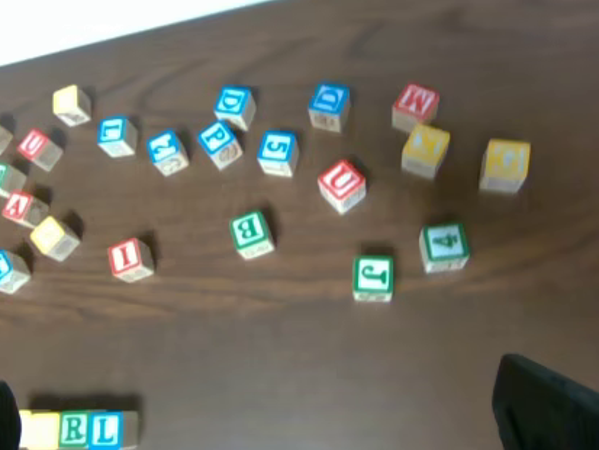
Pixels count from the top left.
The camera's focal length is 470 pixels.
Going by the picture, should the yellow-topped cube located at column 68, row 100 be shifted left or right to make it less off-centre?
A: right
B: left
A
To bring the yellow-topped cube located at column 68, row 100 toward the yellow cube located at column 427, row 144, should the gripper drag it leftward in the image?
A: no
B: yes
A
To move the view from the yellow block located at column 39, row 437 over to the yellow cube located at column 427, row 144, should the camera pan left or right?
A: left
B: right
B
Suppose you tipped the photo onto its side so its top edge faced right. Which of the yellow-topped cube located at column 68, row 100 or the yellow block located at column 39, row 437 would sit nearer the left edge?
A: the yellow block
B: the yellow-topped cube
A
